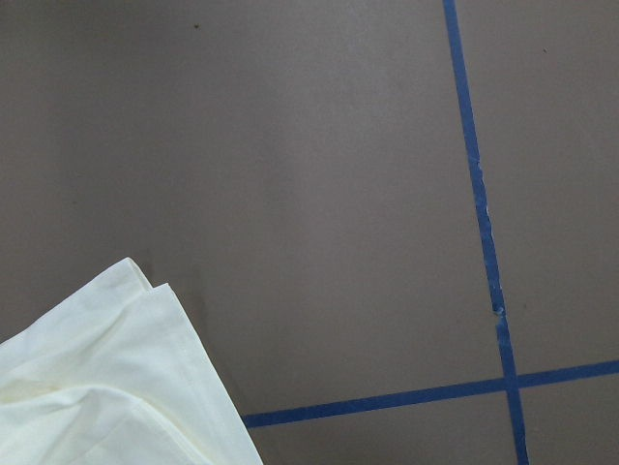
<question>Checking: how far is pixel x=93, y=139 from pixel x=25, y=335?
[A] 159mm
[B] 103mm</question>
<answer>A</answer>
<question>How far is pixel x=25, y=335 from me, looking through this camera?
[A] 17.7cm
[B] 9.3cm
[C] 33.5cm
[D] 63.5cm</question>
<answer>C</answer>
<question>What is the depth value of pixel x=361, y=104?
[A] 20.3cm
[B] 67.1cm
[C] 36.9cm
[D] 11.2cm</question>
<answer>C</answer>
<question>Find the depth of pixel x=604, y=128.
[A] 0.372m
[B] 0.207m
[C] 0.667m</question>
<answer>A</answer>
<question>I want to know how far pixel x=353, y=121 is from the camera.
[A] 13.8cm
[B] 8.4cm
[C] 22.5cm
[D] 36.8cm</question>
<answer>D</answer>
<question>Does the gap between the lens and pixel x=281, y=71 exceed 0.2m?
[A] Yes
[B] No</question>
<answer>A</answer>
